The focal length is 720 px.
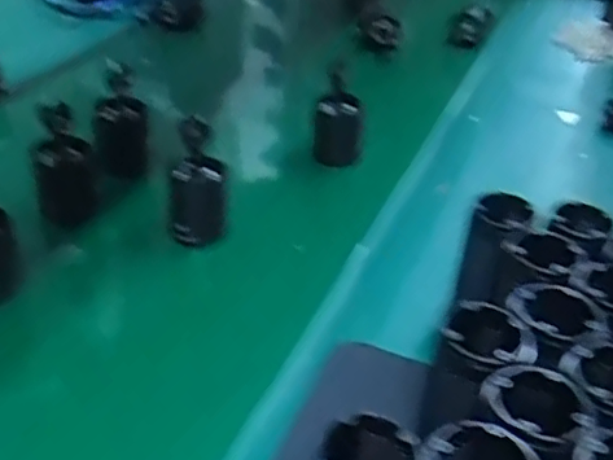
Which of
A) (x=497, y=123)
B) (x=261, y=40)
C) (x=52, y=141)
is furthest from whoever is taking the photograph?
(x=261, y=40)

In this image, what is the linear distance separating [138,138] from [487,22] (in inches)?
26.32

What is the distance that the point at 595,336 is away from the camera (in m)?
0.43

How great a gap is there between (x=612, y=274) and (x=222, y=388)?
1.371 ft

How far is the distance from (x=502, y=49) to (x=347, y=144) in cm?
50.8

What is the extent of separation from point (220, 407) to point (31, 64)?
33.05 inches

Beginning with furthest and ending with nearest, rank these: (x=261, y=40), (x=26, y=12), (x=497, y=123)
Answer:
(x=261, y=40) → (x=26, y=12) → (x=497, y=123)

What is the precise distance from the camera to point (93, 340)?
2.489 ft

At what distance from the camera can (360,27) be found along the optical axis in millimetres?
1164

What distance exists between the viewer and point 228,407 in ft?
2.46

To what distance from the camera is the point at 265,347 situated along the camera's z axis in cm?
72.7

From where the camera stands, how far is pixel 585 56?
115.9 centimetres

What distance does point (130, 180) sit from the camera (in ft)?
2.61

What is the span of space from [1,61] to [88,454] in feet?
2.79

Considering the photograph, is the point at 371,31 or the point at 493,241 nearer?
the point at 493,241

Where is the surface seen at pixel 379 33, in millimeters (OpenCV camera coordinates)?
(115, -312, 1135)

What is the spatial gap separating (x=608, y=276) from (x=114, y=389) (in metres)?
0.51

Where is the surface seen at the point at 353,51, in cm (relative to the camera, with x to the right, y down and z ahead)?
(7.6, -29.1, 116.7)

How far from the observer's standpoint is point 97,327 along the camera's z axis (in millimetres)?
757

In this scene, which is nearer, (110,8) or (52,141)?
(52,141)

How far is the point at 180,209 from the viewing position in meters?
0.67

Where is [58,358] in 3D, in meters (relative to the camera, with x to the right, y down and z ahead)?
(-0.261, 0.135, 0.764)

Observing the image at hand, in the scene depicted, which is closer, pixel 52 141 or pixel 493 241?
pixel 493 241
